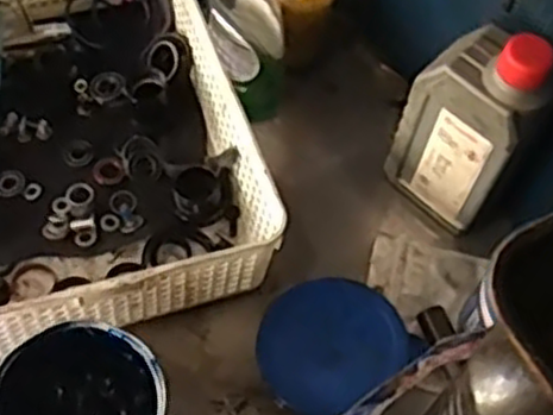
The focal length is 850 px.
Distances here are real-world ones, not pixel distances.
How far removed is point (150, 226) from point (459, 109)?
23.6 centimetres

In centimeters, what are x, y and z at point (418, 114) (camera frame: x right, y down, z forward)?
(9.7, -6.4, 59.0)

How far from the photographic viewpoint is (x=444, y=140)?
0.59 meters

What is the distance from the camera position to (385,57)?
0.72m

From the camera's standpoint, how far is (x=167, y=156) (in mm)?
667

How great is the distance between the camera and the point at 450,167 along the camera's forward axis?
600 millimetres

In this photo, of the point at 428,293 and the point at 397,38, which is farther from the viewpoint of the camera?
the point at 397,38

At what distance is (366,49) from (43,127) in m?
0.28

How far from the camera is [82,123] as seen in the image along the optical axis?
0.68m

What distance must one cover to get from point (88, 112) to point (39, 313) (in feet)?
0.69

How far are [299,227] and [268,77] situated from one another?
0.401 feet

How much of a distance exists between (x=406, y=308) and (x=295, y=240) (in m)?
0.10

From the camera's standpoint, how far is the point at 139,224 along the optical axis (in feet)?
2.07

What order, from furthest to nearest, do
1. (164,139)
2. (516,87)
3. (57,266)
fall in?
(164,139), (57,266), (516,87)

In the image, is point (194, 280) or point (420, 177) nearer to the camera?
point (194, 280)

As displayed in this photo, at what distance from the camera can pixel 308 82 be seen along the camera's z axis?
2.450 feet

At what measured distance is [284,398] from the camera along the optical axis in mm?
584

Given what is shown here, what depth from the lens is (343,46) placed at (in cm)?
74.1

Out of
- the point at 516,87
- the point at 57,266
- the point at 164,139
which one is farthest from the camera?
the point at 164,139

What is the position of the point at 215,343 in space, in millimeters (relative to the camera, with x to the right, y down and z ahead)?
(-43, 97, 607)

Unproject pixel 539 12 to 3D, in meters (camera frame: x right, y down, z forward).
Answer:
(0.167, -0.124, 0.551)

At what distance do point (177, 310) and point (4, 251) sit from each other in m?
0.14

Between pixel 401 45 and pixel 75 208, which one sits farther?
pixel 401 45
